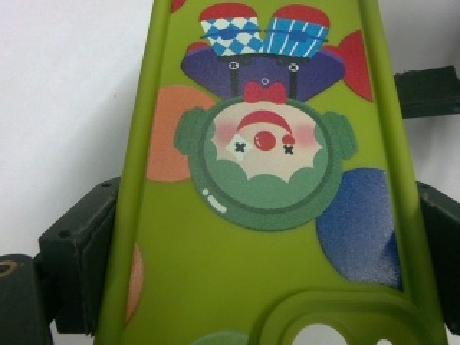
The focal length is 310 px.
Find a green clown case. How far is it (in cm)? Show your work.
Location: (270, 255)
Edges: (124, 172), (411, 172)
Apparent span = 411 - 124 = 287 px
Physical span ~ 6.8 cm
Depth = focal length * physical span / apparent span = 310 * 6.8 / 287 = 7.3 cm
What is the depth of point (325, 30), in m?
0.089
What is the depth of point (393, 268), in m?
0.067
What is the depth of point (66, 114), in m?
0.168
